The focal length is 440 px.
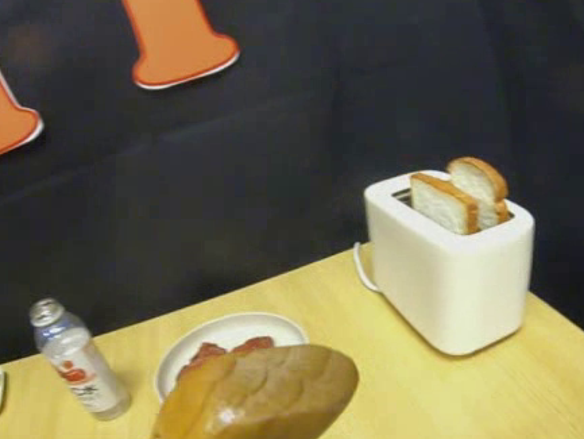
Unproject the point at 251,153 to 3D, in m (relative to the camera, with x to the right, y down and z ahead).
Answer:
(-0.056, -0.110, 0.625)

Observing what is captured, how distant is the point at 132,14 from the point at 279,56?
216mm

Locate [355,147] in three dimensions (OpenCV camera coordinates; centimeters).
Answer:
(10.3, -12.6, 66.6)

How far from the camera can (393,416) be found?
1.226 ft

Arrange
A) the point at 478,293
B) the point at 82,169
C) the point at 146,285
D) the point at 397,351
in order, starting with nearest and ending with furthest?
the point at 478,293
the point at 397,351
the point at 82,169
the point at 146,285

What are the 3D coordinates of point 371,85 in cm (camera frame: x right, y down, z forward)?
(13.3, -23.3, 63.9)

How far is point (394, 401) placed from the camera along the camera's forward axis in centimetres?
39.2

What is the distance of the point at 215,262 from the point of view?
0.667 metres

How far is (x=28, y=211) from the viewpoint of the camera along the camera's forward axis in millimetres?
552

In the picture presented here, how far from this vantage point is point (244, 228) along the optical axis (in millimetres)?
662

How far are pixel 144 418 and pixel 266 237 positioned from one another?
35.9cm

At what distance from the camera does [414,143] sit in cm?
69.3

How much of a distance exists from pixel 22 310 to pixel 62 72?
44.3 cm

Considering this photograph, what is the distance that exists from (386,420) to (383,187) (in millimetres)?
304

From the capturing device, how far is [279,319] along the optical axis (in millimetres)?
530

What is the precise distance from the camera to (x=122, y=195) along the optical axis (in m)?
0.589

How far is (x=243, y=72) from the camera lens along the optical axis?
0.580 m

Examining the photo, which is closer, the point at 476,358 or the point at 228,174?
the point at 476,358

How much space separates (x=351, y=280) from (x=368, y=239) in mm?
129

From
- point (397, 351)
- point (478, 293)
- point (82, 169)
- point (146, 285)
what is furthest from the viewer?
point (146, 285)

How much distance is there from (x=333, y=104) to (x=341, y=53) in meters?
0.092

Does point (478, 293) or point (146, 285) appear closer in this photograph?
point (478, 293)
